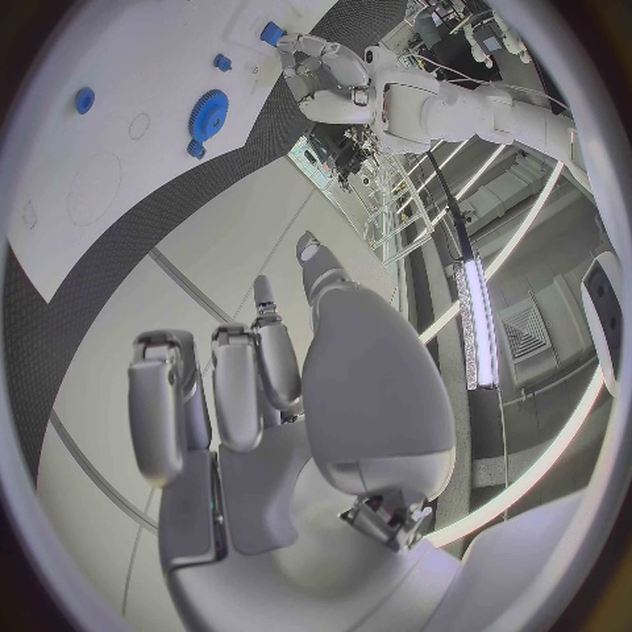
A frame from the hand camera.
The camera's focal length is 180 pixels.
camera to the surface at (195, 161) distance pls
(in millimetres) ~191 millimetres
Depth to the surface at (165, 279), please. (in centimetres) ~76.7 centimetres
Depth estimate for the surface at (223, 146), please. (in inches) ~8.8 inches
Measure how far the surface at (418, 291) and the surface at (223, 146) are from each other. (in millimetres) ~2863 millimetres
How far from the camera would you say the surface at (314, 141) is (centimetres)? ~144.4 centimetres
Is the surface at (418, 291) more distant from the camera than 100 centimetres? Yes
